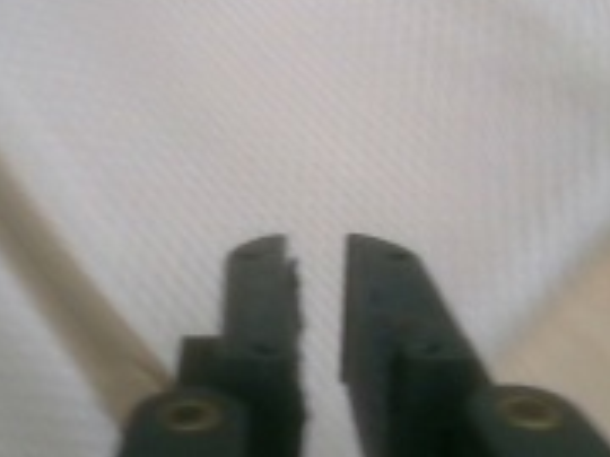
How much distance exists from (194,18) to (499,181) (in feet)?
0.288

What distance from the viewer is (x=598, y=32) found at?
193mm

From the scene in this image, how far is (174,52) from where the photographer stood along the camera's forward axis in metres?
0.189

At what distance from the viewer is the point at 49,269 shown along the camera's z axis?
16.7cm

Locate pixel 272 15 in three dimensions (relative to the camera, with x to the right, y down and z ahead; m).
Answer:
(-0.009, -0.056, 0.194)

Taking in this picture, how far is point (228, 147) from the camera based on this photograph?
0.181 meters

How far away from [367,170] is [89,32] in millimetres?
81

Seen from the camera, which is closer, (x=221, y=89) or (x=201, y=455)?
(x=201, y=455)

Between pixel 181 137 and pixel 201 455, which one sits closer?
pixel 201 455

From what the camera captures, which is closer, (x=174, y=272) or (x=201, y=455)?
(x=201, y=455)

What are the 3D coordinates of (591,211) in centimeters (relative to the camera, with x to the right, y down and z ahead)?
(6.6, -0.4, 17.7)

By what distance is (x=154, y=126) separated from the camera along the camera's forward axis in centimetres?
18.1

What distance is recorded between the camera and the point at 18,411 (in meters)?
0.155

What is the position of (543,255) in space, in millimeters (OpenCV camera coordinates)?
(54, 6, 174)

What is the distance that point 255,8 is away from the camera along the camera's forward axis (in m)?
0.194

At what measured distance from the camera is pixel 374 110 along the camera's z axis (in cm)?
18.6

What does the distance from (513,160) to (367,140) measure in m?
0.035

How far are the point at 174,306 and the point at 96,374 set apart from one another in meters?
0.023

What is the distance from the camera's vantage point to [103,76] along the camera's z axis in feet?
0.607

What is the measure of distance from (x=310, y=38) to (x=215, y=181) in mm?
46

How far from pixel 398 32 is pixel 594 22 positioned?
5.0 cm
